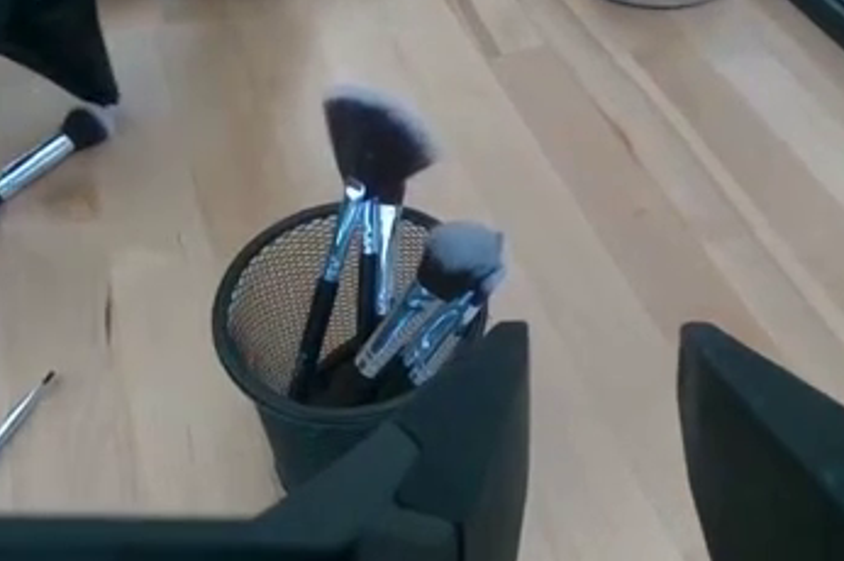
**Question:** With respect to the gripper, is the brush near column 81, row 132 located on the left or on the right?
**Answer:** left

**Question:** i need the depth for the brush near column 81, row 132
**Answer:** 44.9 cm

